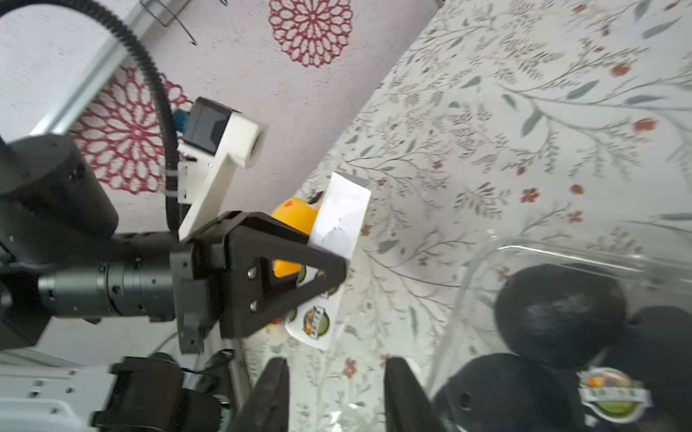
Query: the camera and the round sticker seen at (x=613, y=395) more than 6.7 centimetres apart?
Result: Yes
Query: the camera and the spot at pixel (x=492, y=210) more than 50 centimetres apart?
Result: No
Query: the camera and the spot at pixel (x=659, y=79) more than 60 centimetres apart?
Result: No
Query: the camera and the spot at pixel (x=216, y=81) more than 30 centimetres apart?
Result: Yes
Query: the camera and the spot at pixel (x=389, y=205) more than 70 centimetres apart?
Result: No
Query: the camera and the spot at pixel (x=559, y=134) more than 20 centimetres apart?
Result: Yes
